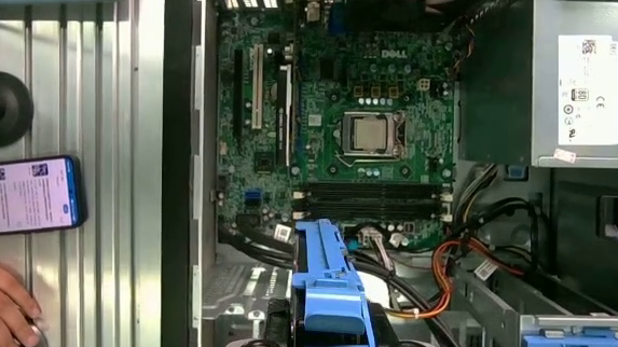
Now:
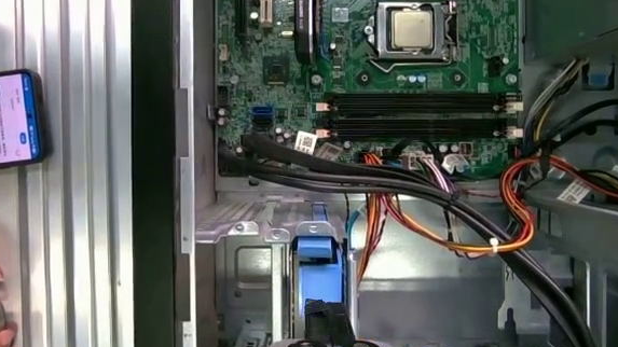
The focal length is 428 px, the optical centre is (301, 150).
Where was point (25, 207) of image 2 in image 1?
[64, 261]
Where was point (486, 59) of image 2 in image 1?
[428, 157]
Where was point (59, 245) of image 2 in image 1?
[92, 294]
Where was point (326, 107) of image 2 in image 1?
[301, 195]
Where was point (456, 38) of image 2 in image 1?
[404, 140]
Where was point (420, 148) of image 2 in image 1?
[373, 228]
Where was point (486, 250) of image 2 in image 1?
[411, 317]
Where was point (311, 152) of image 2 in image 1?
[286, 240]
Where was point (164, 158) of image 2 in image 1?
[182, 268]
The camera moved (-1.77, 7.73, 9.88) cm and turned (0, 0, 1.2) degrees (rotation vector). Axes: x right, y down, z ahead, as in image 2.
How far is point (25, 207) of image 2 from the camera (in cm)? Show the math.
Same point in image 1: (64, 261)
Lens distortion: small
Without the rotation = (64, 261) rotated by (0, 0, -1.2) degrees = (66, 266)
Disparity in y = 266 - 207 = 59 px
Pixels from centre = 266 - 150 = 116 px
Depth = (focal length * move down - pixels from centre * move ahead) / disparity = (428 * 7.73 - 116 * 9.88) / 59 = (3308.44 - 1146.08) / 59 = 2162.36 / 59 = 36.7 cm
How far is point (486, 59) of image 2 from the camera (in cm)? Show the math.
Same point in image 1: (428, 157)
Lens distortion: small
Without the rotation = (428, 157) rotated by (0, 0, -1.2) degrees = (428, 154)
Disparity in y = 154 - 59 = 95 px
Pixels from centre = 154 - 150 = 4 px
Depth = (focal length * move down - pixels from centre * move ahead) / disparity = (428 * 7.73 - 4 * 9.88) / 95 = (3308.44 - 39.52) / 95 = 3268.92 / 95 = 34.4 cm
